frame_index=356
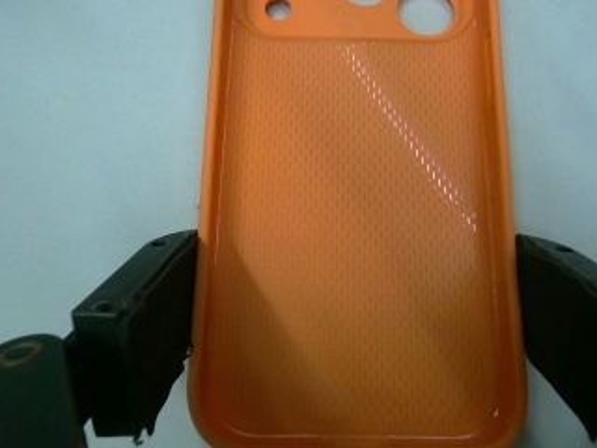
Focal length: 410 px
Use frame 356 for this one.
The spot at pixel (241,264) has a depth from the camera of 91 millimeters.
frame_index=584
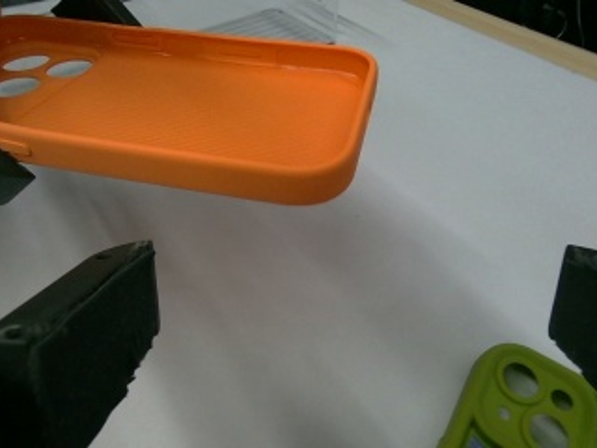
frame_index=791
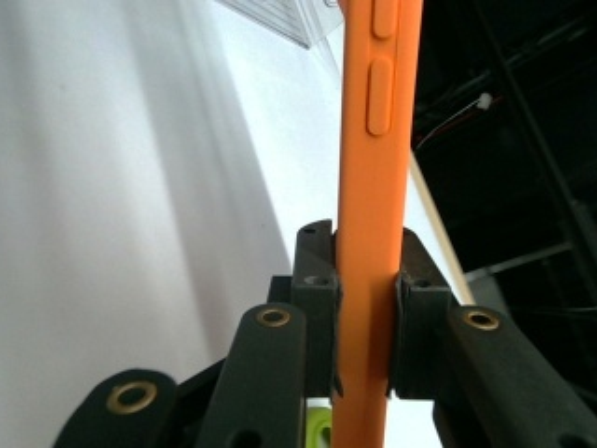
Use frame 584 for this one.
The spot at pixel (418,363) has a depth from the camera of 160 millimeters.
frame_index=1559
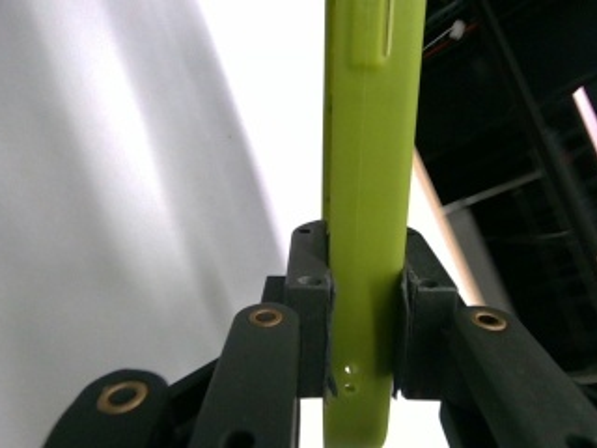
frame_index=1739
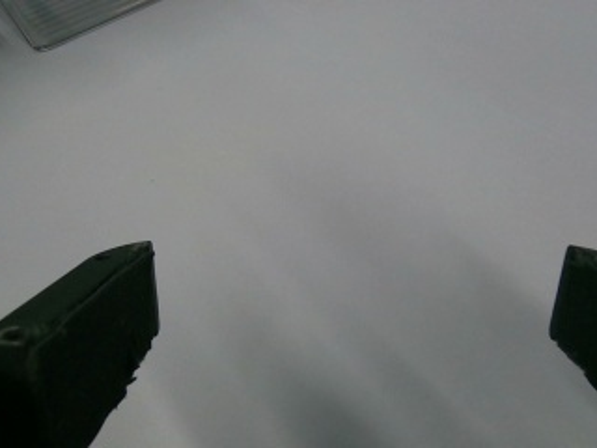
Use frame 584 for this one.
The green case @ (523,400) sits 138 millimeters from the camera.
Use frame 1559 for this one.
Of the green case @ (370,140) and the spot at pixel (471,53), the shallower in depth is the green case @ (370,140).
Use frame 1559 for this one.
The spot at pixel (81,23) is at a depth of 165 millimeters.
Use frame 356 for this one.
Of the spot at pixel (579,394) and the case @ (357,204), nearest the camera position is the spot at pixel (579,394).
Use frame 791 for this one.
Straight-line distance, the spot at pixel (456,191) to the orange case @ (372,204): 1595 millimeters.
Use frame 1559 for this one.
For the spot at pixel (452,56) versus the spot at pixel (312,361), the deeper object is the spot at pixel (452,56).
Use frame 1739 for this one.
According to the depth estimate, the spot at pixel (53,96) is 250 millimeters from the camera.
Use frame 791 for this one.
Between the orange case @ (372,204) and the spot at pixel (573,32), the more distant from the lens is the spot at pixel (573,32).
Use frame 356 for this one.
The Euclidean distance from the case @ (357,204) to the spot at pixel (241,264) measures 30 millimeters.
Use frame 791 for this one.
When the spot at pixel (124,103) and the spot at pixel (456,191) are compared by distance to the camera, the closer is the spot at pixel (124,103).
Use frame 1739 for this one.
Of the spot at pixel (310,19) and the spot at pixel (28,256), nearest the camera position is the spot at pixel (28,256).
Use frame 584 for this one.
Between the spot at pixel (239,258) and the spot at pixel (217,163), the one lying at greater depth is the spot at pixel (239,258).
